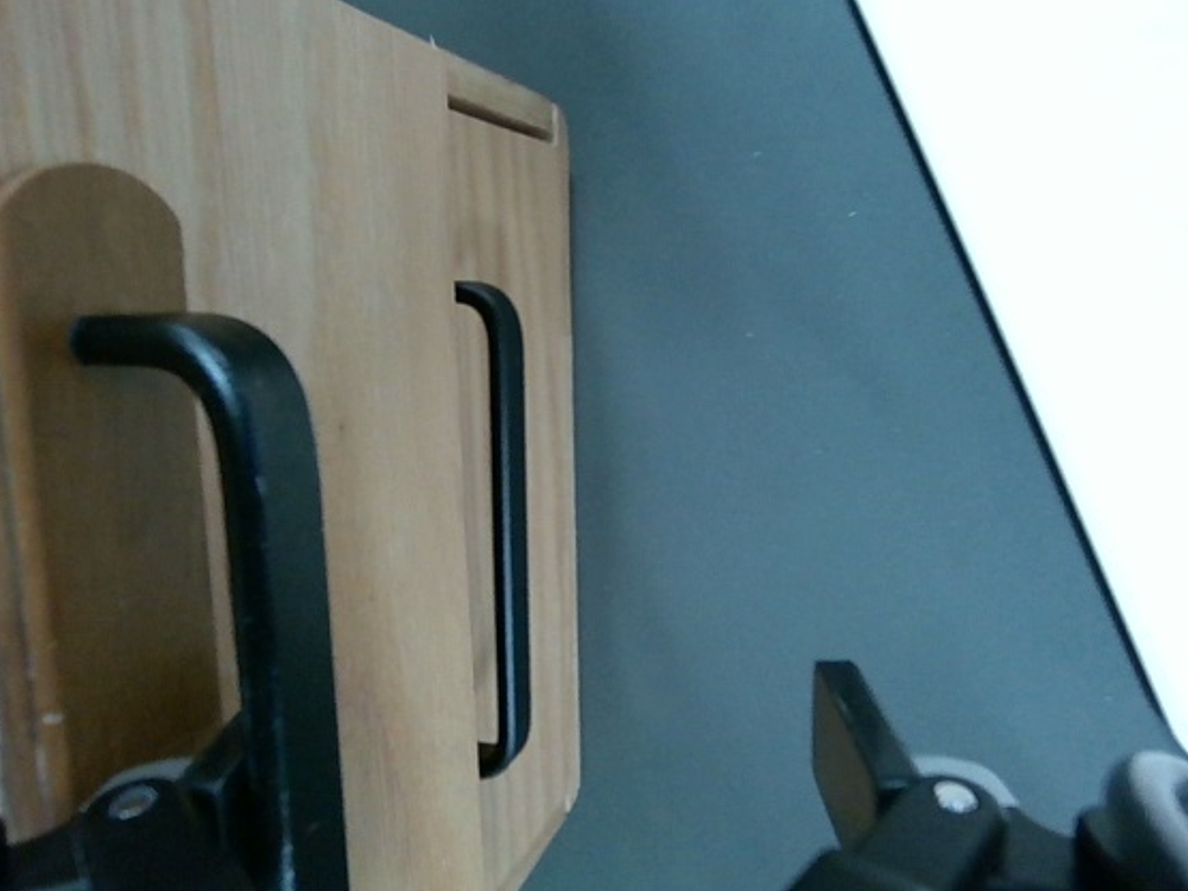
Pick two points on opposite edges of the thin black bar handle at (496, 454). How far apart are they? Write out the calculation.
Physical size ≈ 16.0 cm
Edges: (488, 286), (512, 761)
Size in the image = √((512 - 488)² + (761 - 286)²) = 476 px
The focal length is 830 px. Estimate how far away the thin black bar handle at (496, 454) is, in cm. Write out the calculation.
Depth = focal length × physical size / size in the image = 830 × 16.0 / 476 = 27.9 cm
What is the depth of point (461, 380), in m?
0.28
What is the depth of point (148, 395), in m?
0.14
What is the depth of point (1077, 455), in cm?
32.3
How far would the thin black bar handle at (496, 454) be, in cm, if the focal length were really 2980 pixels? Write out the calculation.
Depth = focal length × physical size / size in the image = 2980 × 16.0 / 476 = 100.2 cm
